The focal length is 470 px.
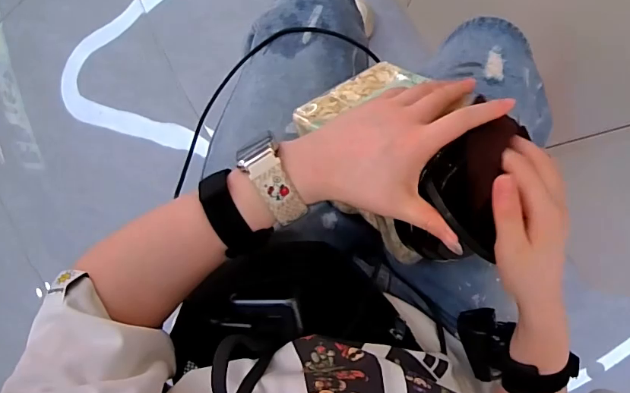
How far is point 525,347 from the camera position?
12.49 inches

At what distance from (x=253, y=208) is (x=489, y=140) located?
0.553ft

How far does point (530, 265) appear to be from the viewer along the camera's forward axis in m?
0.288

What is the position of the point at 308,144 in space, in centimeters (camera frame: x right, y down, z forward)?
(-0.5, -3.4, 31.7)

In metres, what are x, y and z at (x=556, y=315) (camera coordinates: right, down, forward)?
(0.169, 0.093, 0.302)

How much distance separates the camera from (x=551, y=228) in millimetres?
285

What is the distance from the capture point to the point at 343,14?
1.704ft

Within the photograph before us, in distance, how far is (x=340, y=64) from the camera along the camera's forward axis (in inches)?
19.84

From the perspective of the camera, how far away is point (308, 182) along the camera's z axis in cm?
31.1

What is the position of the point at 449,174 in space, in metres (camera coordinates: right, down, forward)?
(0.097, -0.016, 0.327)

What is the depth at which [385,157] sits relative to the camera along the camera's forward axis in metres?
0.312

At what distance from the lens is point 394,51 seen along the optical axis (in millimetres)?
993

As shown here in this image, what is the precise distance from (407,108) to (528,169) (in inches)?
3.81

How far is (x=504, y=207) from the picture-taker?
0.929 feet
